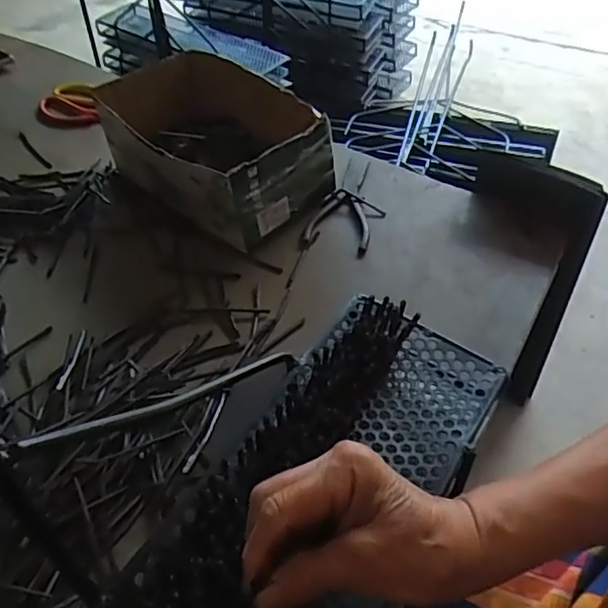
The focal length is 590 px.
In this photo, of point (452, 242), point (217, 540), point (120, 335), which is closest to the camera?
point (217, 540)

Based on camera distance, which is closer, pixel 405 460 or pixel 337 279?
pixel 405 460

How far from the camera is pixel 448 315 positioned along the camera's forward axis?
2.073 ft

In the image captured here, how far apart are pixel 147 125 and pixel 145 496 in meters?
0.55

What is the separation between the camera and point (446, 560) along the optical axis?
0.28 meters

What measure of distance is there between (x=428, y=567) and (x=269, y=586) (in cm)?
7.5

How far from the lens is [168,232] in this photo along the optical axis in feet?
2.51

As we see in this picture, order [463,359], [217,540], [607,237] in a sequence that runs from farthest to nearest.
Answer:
[607,237] → [463,359] → [217,540]

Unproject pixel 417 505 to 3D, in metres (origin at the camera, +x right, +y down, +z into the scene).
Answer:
(0.055, 0.098, 0.286)

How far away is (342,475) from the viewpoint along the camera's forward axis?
28.2cm

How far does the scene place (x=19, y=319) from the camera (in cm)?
64.5

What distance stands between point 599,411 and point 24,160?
3.911 ft

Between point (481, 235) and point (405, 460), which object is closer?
point (405, 460)

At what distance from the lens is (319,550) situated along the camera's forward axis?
0.28 m

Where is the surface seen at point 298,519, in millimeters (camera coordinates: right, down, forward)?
(-3, 102, 279)

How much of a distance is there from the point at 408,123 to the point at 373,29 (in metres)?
0.49

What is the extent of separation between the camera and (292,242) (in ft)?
2.34

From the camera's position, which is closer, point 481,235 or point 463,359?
point 463,359

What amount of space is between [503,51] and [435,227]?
2192mm

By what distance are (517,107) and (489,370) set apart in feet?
6.60

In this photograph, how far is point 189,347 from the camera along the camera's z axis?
61.4cm

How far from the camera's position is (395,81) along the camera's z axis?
2.19m

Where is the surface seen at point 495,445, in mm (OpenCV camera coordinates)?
(379, 279, 1167)
